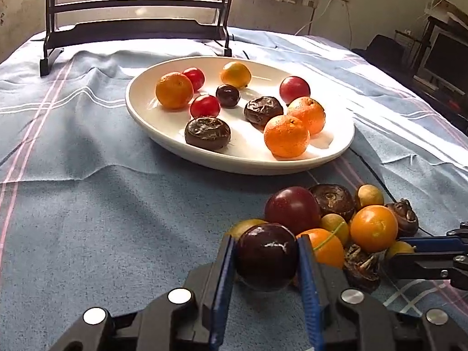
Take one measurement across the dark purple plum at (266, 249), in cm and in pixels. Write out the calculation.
Real span ~ 3.0 cm
Endpoints: (266, 222), (266, 291)
Span in pixels = 291 - 222 = 69 px
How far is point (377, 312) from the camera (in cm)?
6.9
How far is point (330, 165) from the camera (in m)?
0.293
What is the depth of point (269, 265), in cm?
10.9
